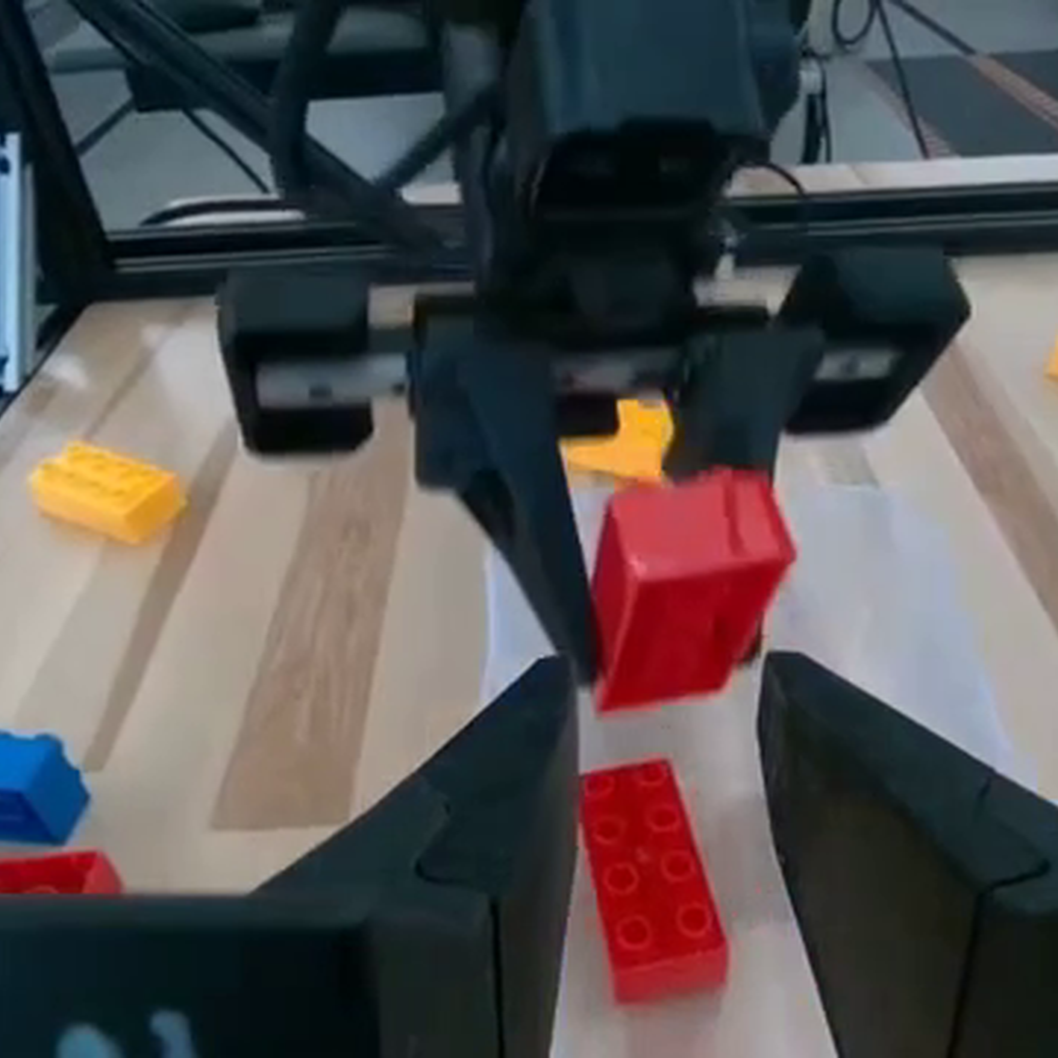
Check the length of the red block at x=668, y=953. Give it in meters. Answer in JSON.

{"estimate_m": 0.065}

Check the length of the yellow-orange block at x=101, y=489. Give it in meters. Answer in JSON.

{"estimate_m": 0.067}

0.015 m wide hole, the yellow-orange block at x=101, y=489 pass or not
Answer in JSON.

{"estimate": false}

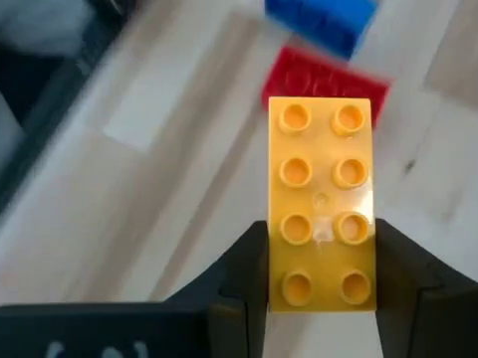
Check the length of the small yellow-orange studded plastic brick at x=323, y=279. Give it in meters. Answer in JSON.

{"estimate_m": 0.064}

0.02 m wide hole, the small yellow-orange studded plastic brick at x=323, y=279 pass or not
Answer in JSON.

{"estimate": false}

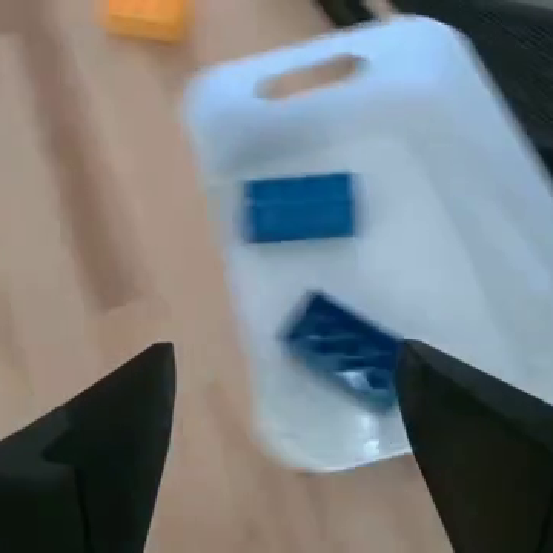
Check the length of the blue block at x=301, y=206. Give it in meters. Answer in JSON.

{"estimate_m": 0.058}

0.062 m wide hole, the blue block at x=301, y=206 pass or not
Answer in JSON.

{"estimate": true}

